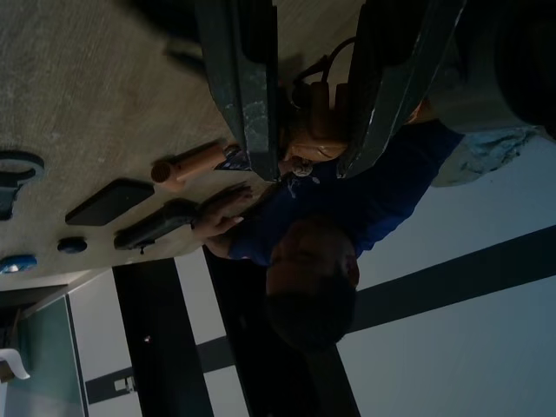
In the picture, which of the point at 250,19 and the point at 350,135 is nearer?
the point at 250,19

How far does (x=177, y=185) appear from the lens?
59.1 centimetres

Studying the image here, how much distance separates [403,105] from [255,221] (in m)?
0.781

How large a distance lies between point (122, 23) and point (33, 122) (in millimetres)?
182

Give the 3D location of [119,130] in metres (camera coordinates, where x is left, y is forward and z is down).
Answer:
(0.211, 0.457, -0.112)

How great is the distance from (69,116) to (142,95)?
90mm

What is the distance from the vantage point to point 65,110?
39.2 cm

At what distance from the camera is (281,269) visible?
0.633 meters

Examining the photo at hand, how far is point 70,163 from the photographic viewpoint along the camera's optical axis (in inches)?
19.34

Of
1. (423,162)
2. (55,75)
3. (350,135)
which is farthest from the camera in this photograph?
(423,162)

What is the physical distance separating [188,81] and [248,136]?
1.215 feet

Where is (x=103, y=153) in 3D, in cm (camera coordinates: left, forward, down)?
(25.0, 49.3, -8.8)

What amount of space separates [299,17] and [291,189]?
0.432 m

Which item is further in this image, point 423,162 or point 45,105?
point 423,162

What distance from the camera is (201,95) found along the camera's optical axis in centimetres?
44.3

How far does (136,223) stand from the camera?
78.8 cm

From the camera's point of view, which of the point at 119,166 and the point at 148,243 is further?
the point at 148,243

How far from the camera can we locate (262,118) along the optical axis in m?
0.075

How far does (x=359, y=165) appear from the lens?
9.5 cm

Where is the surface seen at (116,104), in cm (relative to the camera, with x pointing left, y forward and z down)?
(19.1, 40.8, -13.1)

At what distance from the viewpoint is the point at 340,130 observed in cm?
9.3

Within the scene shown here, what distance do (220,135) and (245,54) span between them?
1.630ft

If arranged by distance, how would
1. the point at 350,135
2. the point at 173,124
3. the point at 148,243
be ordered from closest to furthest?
the point at 350,135
the point at 173,124
the point at 148,243
